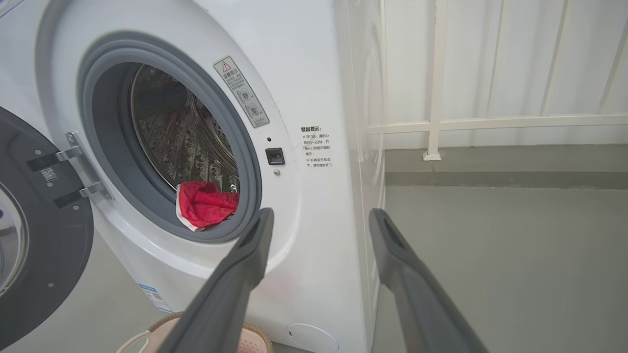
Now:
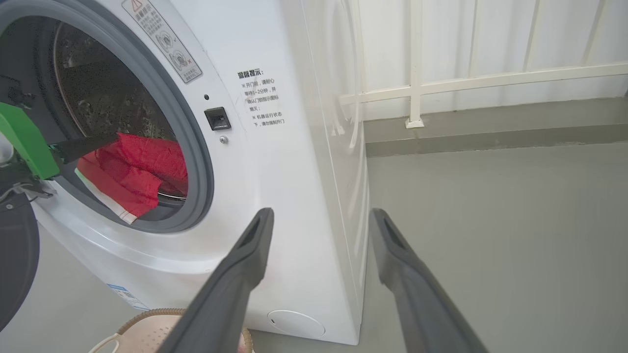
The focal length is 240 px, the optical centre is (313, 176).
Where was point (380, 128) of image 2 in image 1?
[399, 158]
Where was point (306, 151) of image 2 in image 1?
[346, 189]
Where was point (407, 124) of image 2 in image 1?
[425, 157]
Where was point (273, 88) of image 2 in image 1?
[326, 141]
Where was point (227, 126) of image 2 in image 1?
[282, 163]
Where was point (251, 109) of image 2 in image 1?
[306, 153]
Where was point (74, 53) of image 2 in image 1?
[145, 81]
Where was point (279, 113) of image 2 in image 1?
[329, 159]
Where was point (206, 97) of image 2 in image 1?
[268, 139]
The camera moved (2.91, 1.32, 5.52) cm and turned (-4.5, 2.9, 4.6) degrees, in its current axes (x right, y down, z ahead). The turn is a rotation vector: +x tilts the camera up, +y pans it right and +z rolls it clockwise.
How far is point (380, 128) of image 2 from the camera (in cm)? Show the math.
In image 1: (399, 158)
Lens distortion: small
With the camera's turn undone = (399, 158) rotated by (4.5, -2.9, -4.6) degrees = (384, 133)
Shift in y = 133 - 128 = 5 px, too small to triangulate
Estimated depth ~ 102.7 cm
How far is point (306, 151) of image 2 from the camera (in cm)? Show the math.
In image 1: (346, 189)
Lens distortion: small
With the camera's turn undone = (346, 189) rotated by (4.5, -2.9, -4.6) degrees = (334, 168)
Shift in x = 334 - 306 = 28 px
Pixels from centre = 334 - 313 = 21 px
Depth = (focal length * move right - pixels from centre * move ahead) / shift = (240 * 2.91 - 21 * 5.52) / 28 = (698.4 - 115.92) / 28 = 582.48 / 28 = 20.8 cm
